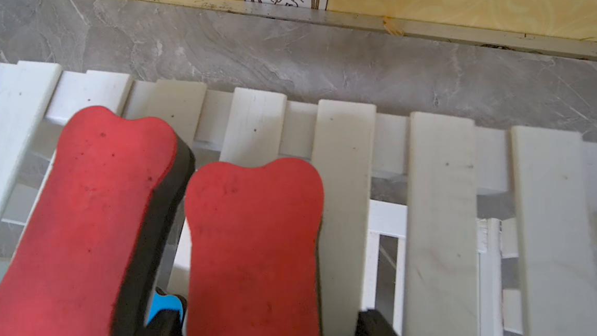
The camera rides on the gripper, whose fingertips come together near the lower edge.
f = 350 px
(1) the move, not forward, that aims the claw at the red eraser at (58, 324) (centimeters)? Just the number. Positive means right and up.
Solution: (-5.0, 0.9)
